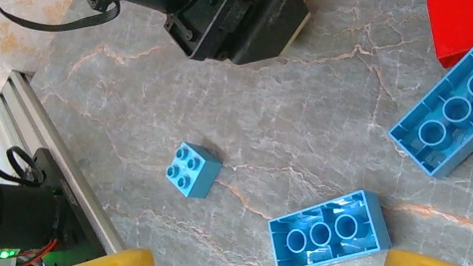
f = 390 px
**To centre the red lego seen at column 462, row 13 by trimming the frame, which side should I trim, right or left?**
left

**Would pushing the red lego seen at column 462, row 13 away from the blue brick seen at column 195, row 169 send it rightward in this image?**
yes

